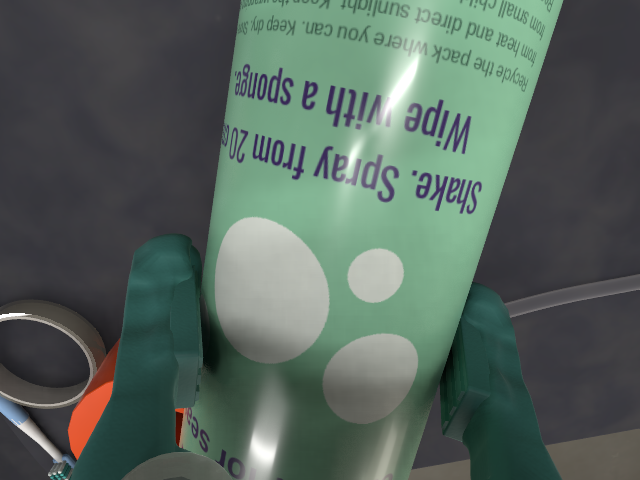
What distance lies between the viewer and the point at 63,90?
0.237 metres

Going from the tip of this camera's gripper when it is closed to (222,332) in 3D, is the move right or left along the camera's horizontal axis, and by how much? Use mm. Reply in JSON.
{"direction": "left", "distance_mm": 22}

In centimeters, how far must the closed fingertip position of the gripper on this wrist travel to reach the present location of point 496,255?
20.9

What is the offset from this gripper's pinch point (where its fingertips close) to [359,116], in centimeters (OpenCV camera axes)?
(0.5, -3.4, -5.2)

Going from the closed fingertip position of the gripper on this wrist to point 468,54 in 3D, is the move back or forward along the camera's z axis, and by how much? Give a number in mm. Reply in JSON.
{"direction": "back", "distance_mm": 54}

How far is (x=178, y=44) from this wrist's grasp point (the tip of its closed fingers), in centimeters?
17.8

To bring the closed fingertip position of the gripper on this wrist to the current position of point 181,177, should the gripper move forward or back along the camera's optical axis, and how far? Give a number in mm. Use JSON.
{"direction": "forward", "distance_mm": 139}

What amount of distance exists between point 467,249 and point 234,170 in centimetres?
4.9

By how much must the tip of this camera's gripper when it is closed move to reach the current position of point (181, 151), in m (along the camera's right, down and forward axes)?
(-0.083, -0.067, 0.132)

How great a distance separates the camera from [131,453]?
6.4 centimetres

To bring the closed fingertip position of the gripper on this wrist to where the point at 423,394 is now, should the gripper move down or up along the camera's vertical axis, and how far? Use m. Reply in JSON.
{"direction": "down", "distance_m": 0.020}

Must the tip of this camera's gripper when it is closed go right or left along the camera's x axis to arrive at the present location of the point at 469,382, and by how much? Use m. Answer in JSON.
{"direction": "right", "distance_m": 0.030}

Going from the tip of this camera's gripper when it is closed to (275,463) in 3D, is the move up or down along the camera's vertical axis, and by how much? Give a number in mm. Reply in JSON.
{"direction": "down", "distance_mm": 32}

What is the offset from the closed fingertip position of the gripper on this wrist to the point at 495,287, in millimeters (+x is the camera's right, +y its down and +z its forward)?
(123, 19, 182)

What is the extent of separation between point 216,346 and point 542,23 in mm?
88

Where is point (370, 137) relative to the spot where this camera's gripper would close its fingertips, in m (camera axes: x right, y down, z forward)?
(0.007, -0.031, -0.052)

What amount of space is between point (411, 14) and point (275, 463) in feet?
0.286

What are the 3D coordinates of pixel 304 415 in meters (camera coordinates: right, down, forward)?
(-0.003, 0.035, 0.085)

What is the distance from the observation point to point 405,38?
66 mm

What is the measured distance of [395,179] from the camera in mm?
72
